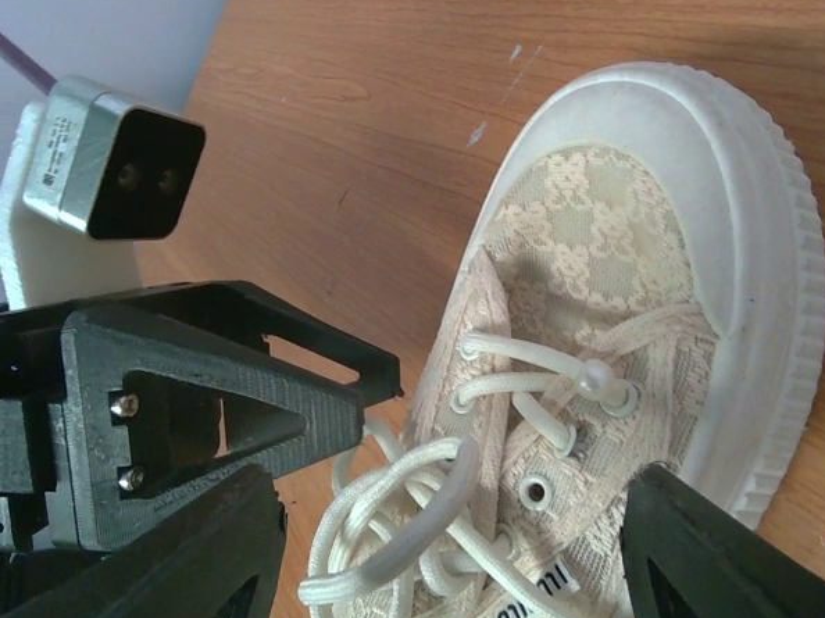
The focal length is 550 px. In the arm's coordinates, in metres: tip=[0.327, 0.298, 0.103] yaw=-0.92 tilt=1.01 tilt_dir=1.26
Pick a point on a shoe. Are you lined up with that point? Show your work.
Shoe: at (634, 322)
Where the gripper would land if it went straight down: (581, 491)
Error right in the image ≈ 0.017 m
Error up in the image ≈ 0.037 m
Image right, in the arm's axes = (cos(yaw), sin(yaw)) = (cos(-0.92), sin(-0.92)) = (0.606, -0.796)
Image up, in the arm's axes = (-sin(yaw), cos(yaw)) = (0.796, 0.606)
Move = error right × image right + error up × image up = 0.017 × (0.606, -0.796) + 0.037 × (0.796, 0.606) = (0.040, 0.009) m
Goal = tip + move = (0.327, 0.298) + (0.040, 0.009) = (0.367, 0.307) m
Distance to move = √(0.040² + 0.009²) = 0.041 m
Lined up (within 0.02 m)? 0.041 ≥ 0.02, so no
